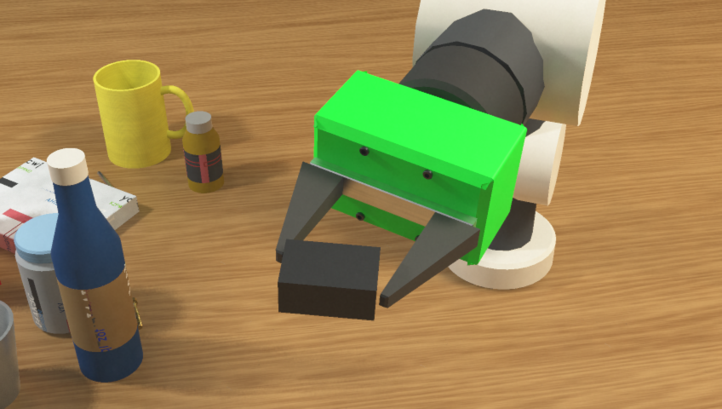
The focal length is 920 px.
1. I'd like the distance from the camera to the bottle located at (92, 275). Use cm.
78.8 cm
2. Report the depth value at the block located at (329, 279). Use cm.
40.2 cm
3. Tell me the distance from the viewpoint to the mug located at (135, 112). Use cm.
110.9 cm
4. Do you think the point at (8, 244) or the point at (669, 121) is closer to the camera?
the point at (8, 244)
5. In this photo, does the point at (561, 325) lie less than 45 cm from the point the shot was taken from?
no
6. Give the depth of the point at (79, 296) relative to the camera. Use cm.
79.9 cm
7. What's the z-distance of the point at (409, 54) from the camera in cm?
140.2 cm
